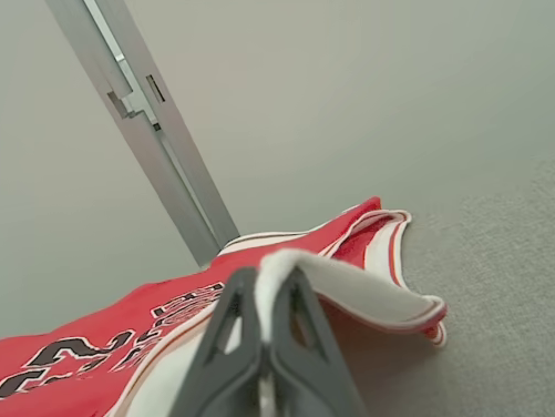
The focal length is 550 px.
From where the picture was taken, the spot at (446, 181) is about 71 cm away.
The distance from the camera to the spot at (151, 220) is 73 cm.
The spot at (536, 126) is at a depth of 68 cm.
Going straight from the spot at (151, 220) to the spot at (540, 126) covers 50 cm.
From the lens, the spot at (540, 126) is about 68 cm away.
